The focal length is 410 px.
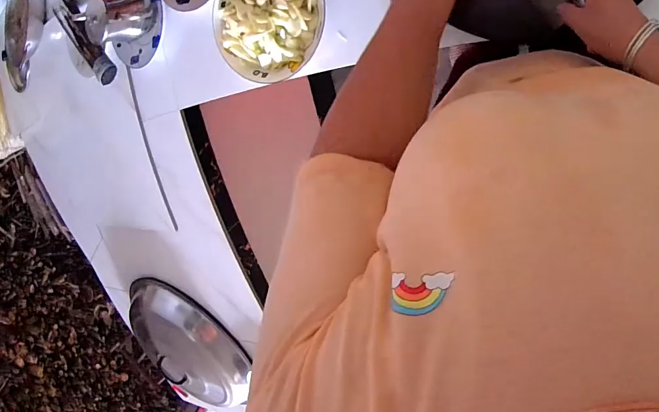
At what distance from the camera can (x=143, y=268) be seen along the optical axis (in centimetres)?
111.3

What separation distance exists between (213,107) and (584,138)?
2.433ft

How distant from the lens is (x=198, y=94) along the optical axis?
2.485 feet

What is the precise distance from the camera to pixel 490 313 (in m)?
0.167

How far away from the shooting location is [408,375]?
17.2cm

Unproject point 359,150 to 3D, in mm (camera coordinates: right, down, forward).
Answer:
(25, -47, 340)

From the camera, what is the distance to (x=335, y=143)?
35.0 cm

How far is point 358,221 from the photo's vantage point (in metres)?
0.282

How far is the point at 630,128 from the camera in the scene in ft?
0.594

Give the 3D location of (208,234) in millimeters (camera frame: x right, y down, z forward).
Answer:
(-278, 67, 889)

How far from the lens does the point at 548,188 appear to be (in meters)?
0.179

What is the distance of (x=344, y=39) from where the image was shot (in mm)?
561

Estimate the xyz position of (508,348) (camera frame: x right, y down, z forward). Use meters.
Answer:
(0.073, 0.064, 0.155)
